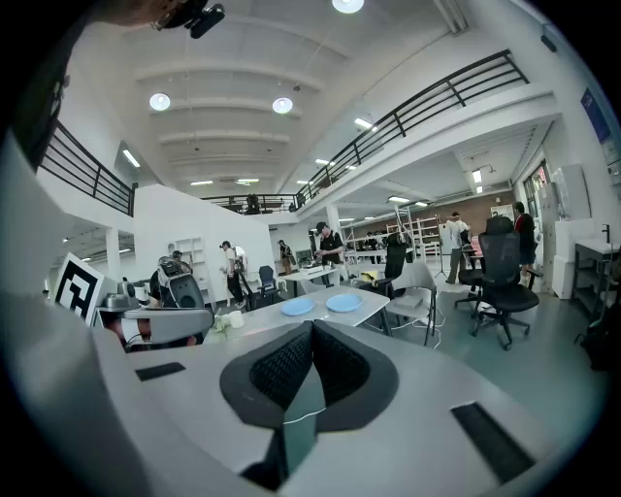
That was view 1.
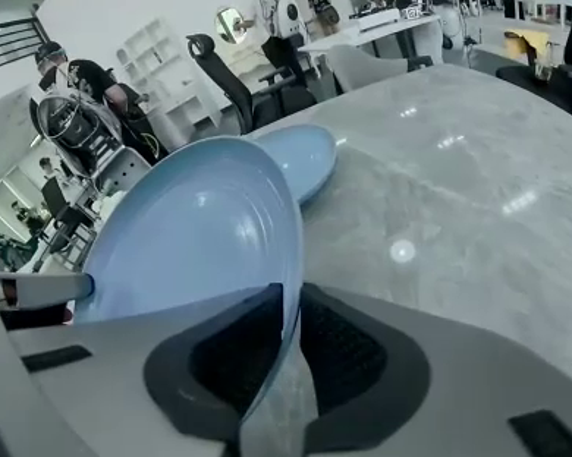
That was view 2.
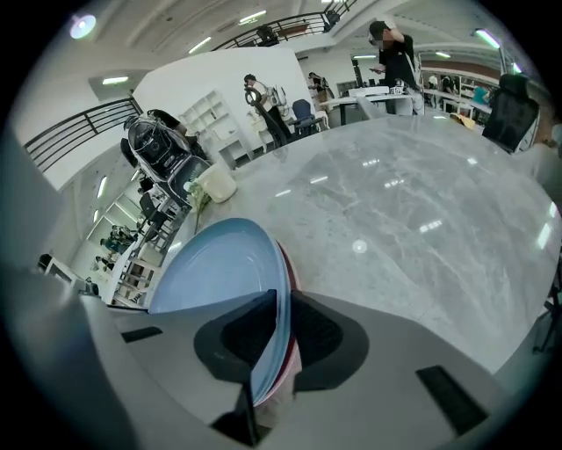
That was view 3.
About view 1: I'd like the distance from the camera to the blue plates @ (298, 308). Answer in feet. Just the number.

3.4

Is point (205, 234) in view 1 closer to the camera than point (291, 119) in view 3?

Nope

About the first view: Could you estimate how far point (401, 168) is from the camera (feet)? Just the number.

7.9

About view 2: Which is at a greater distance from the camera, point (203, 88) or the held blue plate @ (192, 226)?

point (203, 88)

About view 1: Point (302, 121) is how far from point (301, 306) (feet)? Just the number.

22.1

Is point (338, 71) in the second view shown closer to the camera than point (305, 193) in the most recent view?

Nope

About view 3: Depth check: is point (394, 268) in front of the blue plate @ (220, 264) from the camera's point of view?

Yep

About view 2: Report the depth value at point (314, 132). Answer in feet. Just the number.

1.4

